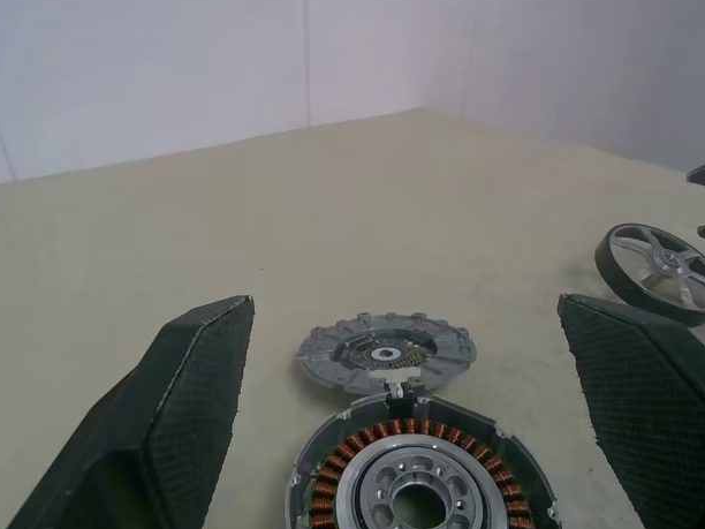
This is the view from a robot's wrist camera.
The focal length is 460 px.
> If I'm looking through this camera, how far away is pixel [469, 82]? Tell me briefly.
Estimated at 83 centimetres.
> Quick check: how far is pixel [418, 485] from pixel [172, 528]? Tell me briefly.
Somewhere around 10 centimetres.
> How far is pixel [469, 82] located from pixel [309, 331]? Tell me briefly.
Around 74 centimetres, point to point.
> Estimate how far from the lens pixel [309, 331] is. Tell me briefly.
I'd say 24 centimetres.
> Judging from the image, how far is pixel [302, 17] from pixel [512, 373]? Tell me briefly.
Looks like 54 centimetres.
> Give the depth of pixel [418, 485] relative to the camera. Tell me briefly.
Maybe 15 centimetres.
